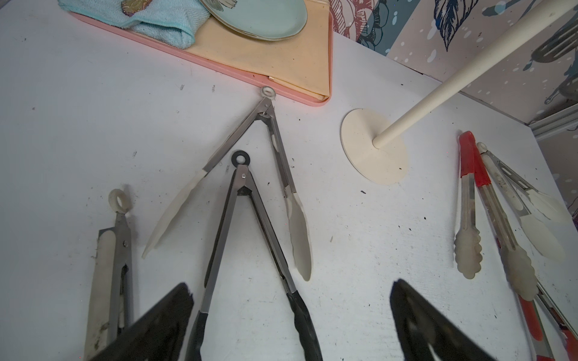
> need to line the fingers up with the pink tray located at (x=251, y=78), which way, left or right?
left
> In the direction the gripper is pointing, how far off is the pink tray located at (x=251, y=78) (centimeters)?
27.6
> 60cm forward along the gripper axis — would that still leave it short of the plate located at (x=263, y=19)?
no
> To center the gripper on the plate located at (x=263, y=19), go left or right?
left
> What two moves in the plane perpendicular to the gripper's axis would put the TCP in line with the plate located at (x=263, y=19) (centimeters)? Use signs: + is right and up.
[-4.2, 15.8]
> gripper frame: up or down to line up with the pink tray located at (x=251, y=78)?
up
